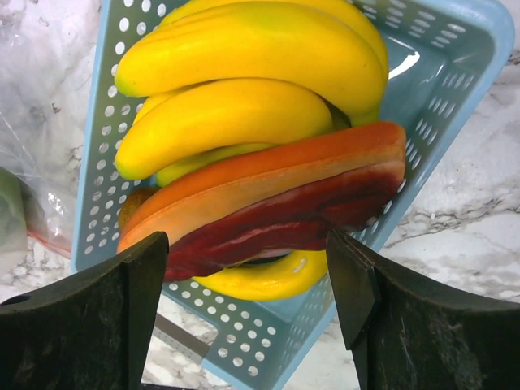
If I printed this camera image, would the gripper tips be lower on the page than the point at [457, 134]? yes
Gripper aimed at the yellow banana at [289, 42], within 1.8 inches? no
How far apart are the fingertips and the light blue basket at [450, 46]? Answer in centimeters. roughly 15.8 centimeters
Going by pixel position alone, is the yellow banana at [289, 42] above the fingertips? yes
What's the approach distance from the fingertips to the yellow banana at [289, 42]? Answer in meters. roughly 0.069 meters
